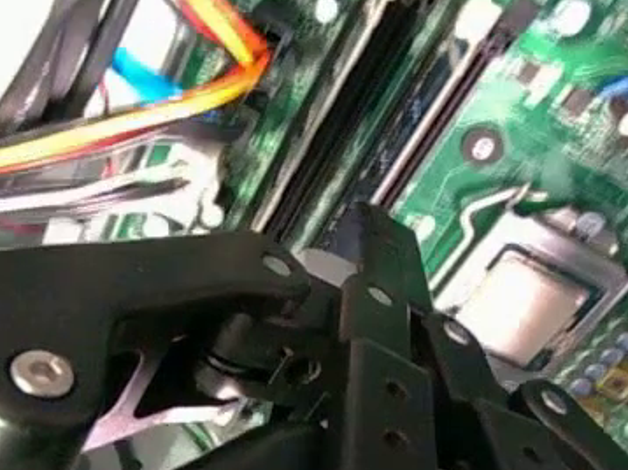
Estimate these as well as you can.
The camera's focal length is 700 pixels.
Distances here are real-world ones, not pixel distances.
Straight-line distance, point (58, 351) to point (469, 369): 71 mm.
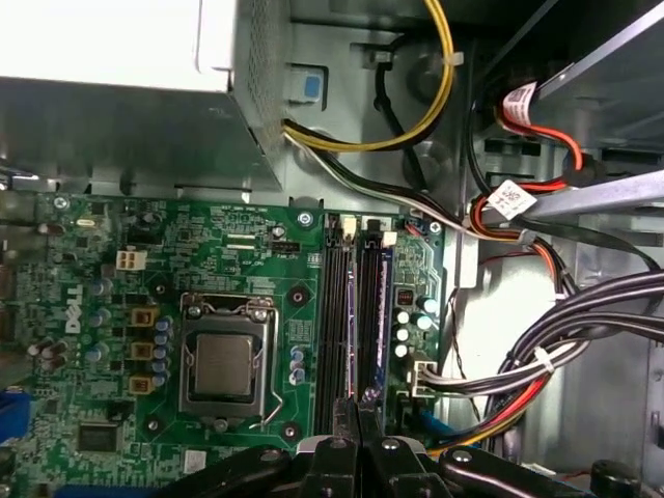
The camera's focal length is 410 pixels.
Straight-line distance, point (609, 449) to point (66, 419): 323 mm.
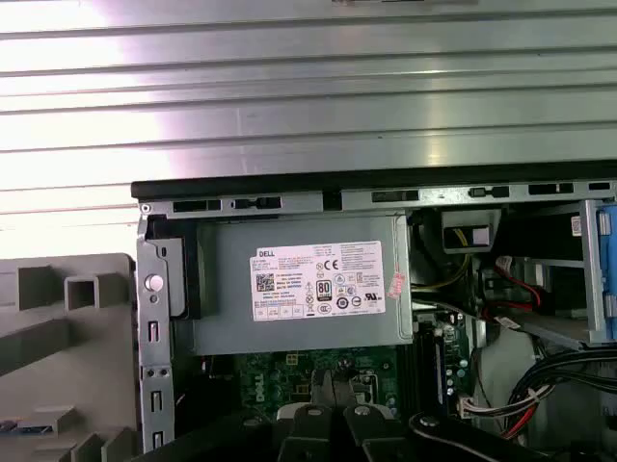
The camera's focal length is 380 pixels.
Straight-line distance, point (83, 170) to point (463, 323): 403 mm.
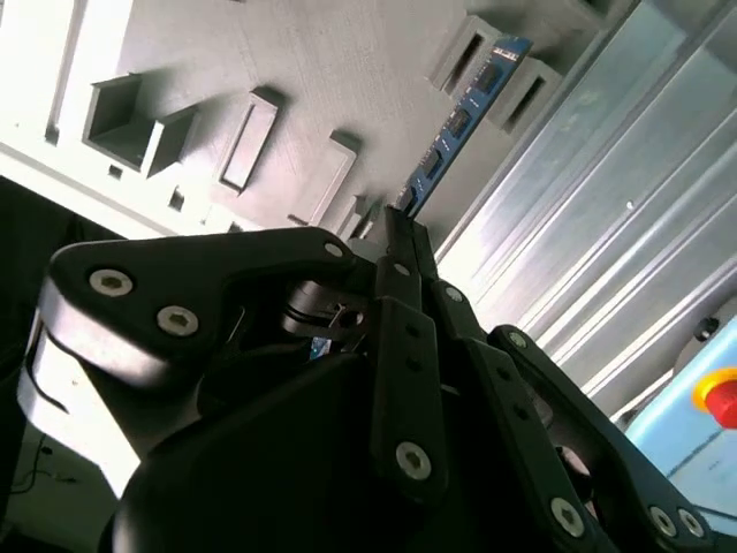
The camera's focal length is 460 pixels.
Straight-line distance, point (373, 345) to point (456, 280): 218 mm.
